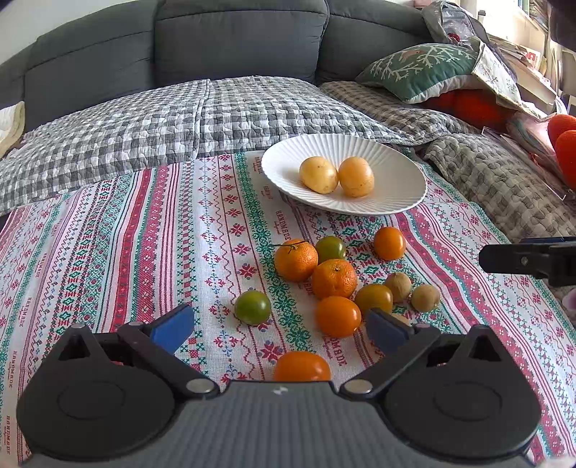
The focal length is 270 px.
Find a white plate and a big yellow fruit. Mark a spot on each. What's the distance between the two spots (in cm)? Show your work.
White plate: at (399, 181), depth ≈ 32.5 cm
Big yellow fruit: at (319, 174), depth ≈ 30.2 cm
Gap in the image plane ≈ 11.3 cm
Depth gap = 32.5 - 30.2 = 2.3 cm
Distance = √(gap in the image plane² + depth gap²) = √(11.3² + 2.3²) = 11.5 cm
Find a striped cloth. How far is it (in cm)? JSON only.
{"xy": [107, 254], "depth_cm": 25.2}
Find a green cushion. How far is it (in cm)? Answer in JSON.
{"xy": [417, 73], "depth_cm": 46.3}
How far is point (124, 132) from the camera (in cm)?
36.9
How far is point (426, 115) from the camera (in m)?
0.450
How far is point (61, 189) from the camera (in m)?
0.343
